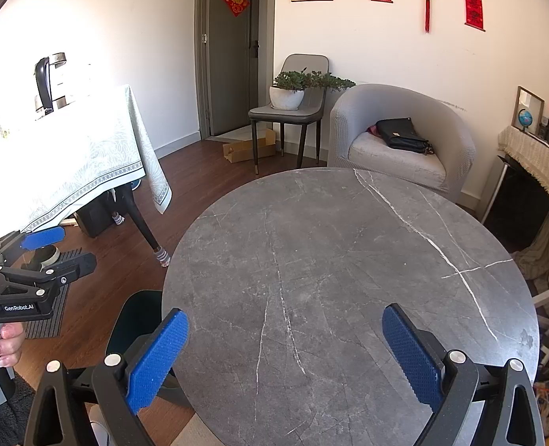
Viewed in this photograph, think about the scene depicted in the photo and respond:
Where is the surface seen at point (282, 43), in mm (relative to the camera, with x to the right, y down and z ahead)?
(46, -1348, 1451)

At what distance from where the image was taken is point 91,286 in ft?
2.722

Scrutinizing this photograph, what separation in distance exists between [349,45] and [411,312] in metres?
1.695

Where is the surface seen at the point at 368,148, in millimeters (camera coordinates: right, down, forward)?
(436, -354, 1040)

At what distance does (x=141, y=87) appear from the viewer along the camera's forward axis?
1.576 m

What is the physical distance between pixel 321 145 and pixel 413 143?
31.63 inches

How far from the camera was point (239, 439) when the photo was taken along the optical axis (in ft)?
0.372

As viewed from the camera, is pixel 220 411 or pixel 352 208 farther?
pixel 352 208

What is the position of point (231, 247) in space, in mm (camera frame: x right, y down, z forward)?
(-49, 27, 272)

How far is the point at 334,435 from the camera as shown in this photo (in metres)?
0.113

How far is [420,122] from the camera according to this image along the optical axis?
1.166m

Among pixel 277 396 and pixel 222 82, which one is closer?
pixel 277 396

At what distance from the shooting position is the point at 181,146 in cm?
220.1

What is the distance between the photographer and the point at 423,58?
1046 mm

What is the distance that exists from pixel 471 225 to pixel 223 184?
1.400 metres

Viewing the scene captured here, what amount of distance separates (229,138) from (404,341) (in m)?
2.490

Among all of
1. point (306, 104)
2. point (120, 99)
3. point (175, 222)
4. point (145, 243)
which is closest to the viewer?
point (120, 99)

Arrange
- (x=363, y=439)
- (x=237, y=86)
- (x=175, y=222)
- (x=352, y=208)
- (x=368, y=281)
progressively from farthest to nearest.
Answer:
(x=237, y=86), (x=175, y=222), (x=352, y=208), (x=368, y=281), (x=363, y=439)

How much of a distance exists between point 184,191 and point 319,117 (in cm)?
96.9

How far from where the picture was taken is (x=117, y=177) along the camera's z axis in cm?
58.7

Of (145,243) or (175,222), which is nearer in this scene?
(145,243)

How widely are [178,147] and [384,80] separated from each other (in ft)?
6.176

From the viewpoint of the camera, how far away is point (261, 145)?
6.089 ft
